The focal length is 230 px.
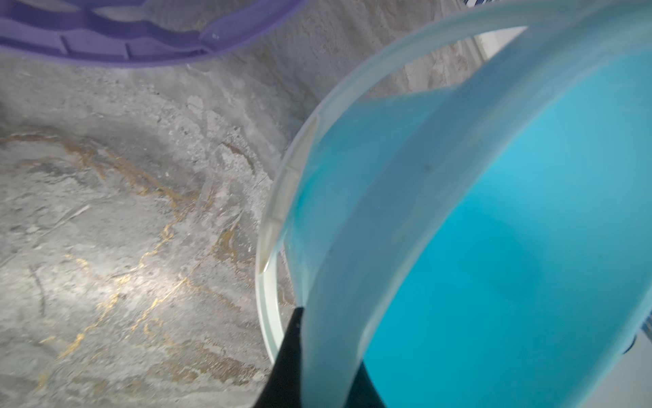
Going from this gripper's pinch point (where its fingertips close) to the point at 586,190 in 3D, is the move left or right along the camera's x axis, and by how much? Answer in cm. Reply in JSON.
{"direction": "right", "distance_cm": 15.3}

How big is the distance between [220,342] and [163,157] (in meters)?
0.180

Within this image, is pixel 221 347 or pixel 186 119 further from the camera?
pixel 221 347

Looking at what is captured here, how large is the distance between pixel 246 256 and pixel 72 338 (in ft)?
0.421

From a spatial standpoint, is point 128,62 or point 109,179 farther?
point 109,179

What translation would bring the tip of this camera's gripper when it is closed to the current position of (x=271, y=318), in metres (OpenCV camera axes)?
(-0.036, 0.030, 0.065)

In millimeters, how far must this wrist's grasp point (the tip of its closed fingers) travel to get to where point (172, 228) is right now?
149

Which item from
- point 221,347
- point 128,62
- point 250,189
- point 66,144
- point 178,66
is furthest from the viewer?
point 221,347

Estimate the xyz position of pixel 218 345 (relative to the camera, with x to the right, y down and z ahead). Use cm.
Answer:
(-10.7, 14.3, 23.4)

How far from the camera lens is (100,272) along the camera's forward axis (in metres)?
0.161

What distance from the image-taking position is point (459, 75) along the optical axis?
15.12 inches

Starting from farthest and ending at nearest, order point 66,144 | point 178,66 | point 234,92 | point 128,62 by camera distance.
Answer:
point 234,92, point 178,66, point 66,144, point 128,62

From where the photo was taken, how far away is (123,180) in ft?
0.515

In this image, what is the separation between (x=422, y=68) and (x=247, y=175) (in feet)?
0.957

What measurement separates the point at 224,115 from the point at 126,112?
6.2 cm

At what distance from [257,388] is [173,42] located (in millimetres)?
334

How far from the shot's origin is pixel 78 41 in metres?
0.086

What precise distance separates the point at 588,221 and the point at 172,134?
0.280 m

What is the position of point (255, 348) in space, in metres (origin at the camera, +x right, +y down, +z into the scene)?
(-0.077, 0.162, 0.261)

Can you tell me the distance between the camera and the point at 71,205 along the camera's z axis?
0.473 ft

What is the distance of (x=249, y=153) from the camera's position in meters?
0.204

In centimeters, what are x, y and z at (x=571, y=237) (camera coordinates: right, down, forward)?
(16.0, 2.5, 14.7)

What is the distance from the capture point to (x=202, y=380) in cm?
23.3

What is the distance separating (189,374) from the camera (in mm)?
225

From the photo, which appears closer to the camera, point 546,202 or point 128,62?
point 128,62

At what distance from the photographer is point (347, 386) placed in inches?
2.29

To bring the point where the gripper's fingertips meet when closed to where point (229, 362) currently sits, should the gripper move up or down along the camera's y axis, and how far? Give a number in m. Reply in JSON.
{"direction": "down", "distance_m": 0.117}
